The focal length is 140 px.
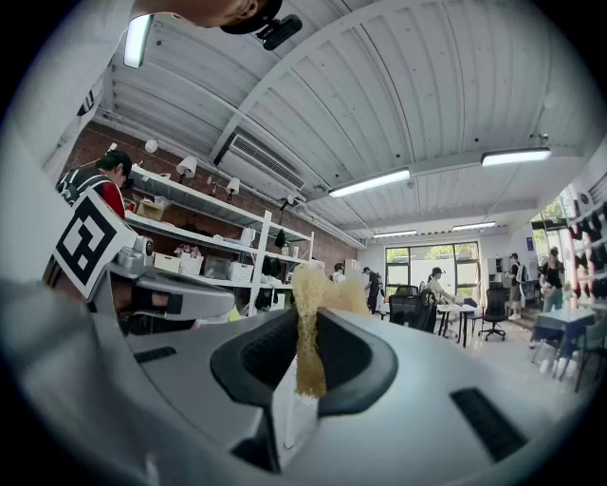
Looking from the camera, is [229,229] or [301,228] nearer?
[229,229]

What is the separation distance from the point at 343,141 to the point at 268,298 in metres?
2.312

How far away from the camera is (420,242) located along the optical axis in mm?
4311

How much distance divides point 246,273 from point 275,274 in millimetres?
411

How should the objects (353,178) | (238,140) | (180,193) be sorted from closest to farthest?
(180,193) → (238,140) → (353,178)

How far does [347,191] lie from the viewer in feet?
6.810

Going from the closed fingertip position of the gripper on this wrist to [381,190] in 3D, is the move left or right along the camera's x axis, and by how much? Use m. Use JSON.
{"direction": "right", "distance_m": 1.439}

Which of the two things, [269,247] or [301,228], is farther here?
[301,228]

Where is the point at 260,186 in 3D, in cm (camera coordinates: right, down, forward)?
(-83.5, -89.9, 229.2)

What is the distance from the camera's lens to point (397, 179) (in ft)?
5.386

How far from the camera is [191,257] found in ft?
4.203

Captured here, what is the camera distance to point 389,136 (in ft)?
4.683

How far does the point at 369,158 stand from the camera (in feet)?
6.067

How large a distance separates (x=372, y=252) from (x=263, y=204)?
456.0cm

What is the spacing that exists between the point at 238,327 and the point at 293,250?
226.9 cm

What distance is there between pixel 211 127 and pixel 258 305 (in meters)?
2.377

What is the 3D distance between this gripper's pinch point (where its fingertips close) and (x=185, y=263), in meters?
1.740

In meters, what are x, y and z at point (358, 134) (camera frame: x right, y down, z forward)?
(0.633, -1.324, 1.510)

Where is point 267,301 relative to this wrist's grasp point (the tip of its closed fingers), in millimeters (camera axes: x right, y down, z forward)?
(-528, 764, 1622)

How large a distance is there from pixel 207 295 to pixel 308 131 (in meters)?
2.047

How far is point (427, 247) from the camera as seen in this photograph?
13.680 ft

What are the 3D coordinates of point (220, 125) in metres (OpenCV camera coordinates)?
(-1.137, -1.454, 1.365)

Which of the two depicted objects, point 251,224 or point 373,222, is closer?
point 251,224

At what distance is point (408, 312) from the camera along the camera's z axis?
5.038 ft

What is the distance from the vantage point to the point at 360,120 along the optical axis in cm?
131.4

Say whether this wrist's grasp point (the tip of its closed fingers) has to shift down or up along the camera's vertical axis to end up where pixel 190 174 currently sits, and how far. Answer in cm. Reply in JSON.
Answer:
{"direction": "up", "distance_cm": 76.8}

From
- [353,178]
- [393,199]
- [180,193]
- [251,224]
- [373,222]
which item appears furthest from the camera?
[373,222]
